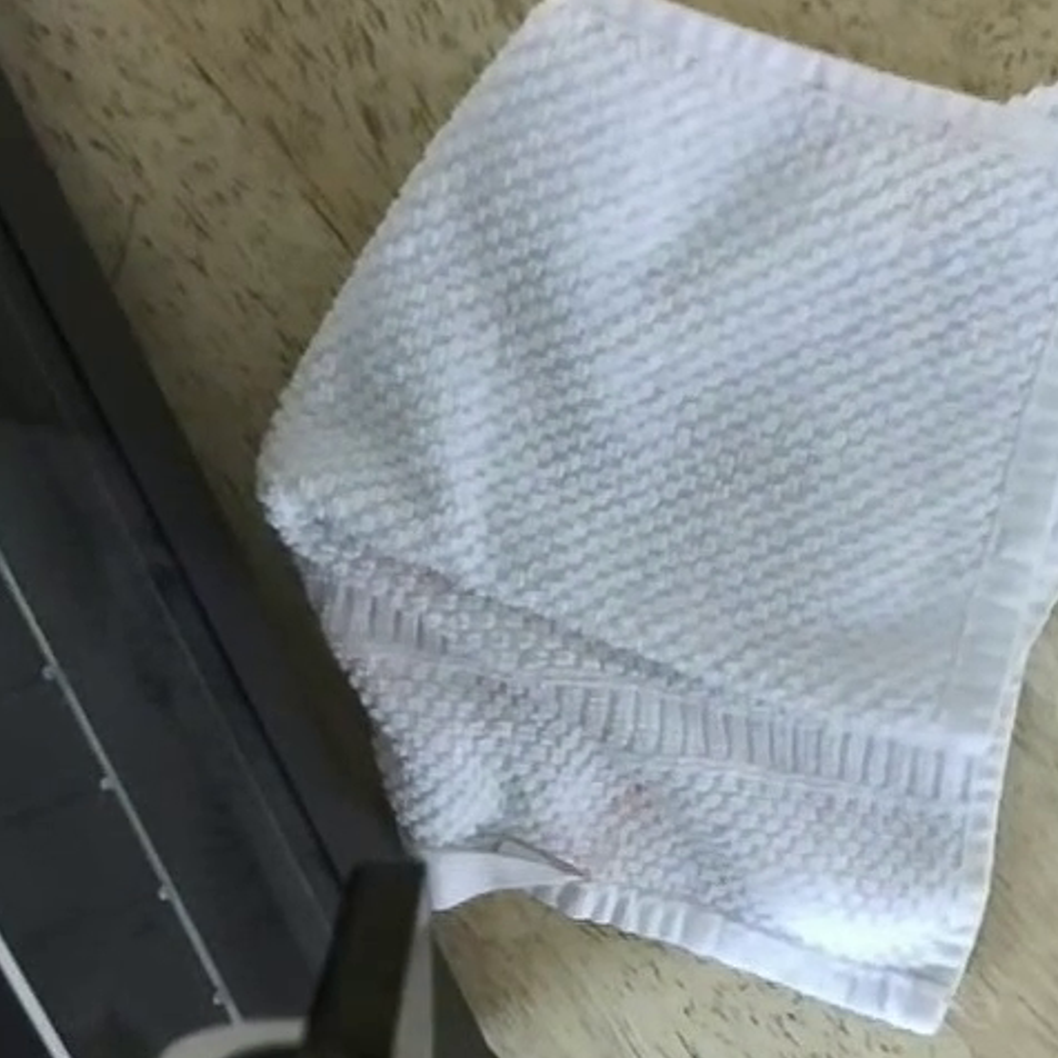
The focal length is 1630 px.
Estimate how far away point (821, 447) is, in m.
0.34
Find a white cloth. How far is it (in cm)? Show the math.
Location: (779, 318)
Opposite edges: (529, 890), (905, 80)
Span in the image = √((905 - 529)² + (890 - 80)²) = 893 px
Physical span ≈ 19.5 cm
Depth = focal length × physical span / span in the image = 1630 × 19.5 / 893 = 35.6 cm
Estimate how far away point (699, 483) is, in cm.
34.9
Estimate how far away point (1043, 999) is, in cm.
39.0
